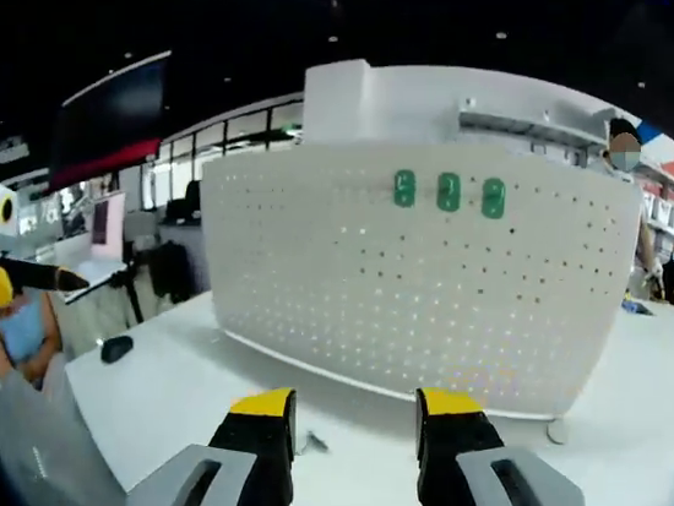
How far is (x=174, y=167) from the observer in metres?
4.920

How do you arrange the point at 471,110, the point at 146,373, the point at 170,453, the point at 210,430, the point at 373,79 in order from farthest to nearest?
the point at 373,79 > the point at 471,110 > the point at 146,373 > the point at 210,430 > the point at 170,453

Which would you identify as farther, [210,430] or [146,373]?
[146,373]

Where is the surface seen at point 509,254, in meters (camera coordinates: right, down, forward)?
(0.196, -0.001, 0.250)

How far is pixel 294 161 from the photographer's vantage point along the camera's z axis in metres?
0.348

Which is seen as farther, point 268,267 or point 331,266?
point 268,267

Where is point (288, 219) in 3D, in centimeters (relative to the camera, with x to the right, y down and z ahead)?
(-7.1, -4.9, 37.5)

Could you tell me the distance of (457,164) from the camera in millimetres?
256

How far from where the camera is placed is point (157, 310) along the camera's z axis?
2.148m

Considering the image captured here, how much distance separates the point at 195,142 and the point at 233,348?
18.124 ft

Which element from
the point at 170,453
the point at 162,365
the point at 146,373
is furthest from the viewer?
the point at 162,365

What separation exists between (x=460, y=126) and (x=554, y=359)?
8.480 feet

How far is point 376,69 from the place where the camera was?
2.443m

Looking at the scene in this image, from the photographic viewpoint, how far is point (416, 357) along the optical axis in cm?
33.3

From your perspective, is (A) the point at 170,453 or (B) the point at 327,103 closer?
(A) the point at 170,453

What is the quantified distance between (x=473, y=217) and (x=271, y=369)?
1.333 ft

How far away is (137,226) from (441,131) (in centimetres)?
510.0

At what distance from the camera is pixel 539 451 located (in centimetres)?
19.6

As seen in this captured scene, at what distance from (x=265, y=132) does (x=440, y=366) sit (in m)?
4.288

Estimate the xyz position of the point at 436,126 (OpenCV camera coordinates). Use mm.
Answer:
(1015, -1342, 2350)

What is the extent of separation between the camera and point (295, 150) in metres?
0.344

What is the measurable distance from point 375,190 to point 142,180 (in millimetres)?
6570

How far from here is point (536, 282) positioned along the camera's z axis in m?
0.239
